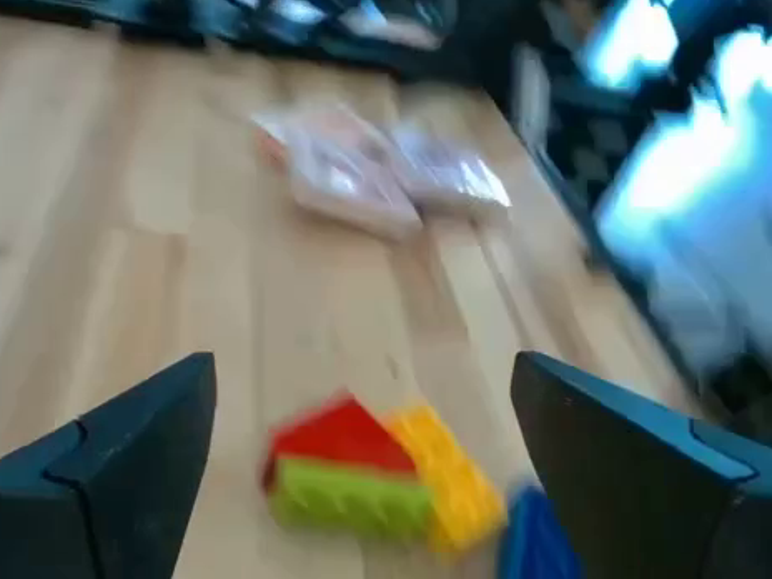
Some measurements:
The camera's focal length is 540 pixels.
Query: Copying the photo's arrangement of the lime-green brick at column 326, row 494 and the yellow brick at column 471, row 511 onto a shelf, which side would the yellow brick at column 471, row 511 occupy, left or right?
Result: right
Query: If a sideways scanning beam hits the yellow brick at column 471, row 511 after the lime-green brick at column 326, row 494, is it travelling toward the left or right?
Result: right
